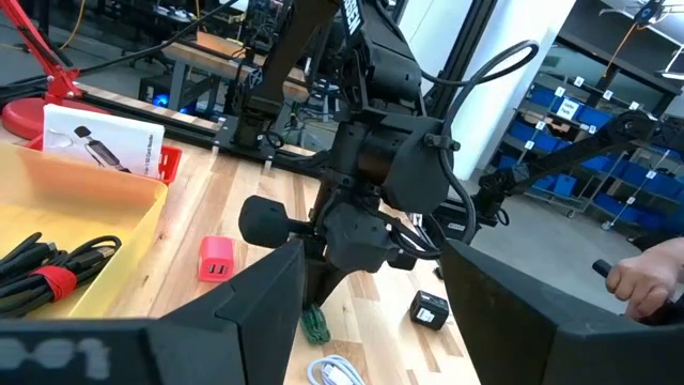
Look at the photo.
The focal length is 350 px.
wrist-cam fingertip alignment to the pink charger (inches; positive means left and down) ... (5.7, 5.2)
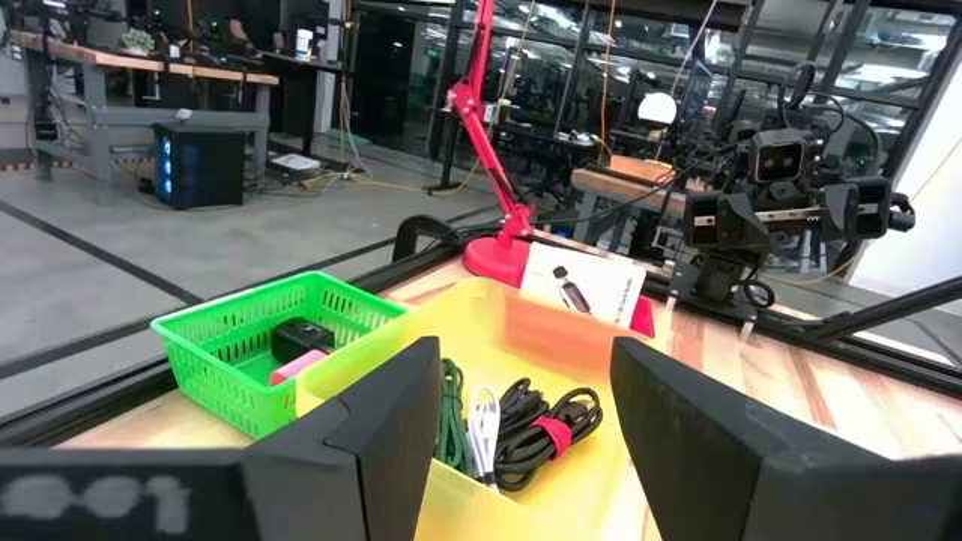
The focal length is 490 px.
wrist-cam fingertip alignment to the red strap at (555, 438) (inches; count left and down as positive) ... (-1.5, 6.6)
